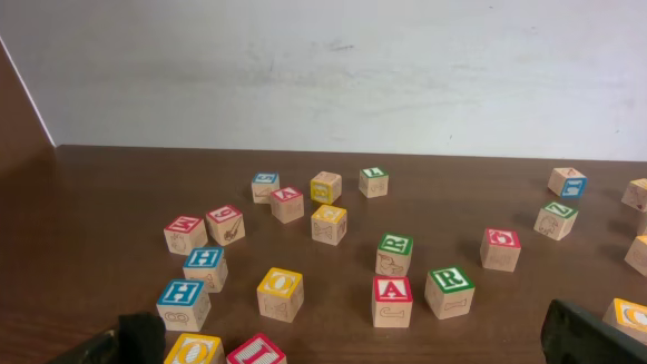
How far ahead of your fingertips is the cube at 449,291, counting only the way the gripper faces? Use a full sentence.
The remaining forward travel before the fingers are even with the cube at 449,291 is 16.6cm.
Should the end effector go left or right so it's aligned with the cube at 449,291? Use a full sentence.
To bring the tool in line with the cube at 449,291, nudge it right.
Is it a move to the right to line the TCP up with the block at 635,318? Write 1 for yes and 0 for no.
1
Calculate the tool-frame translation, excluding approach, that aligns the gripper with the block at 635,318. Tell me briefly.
Go 22.7cm to the right and 13.1cm down.
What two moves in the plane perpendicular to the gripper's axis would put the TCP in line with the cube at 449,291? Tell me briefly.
The gripper should go 8.9cm to the right and 12.7cm down.
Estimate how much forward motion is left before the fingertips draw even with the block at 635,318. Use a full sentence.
Depth-wise, along the approach, the block at 635,318 lies in front of the fingers by 13.8cm.
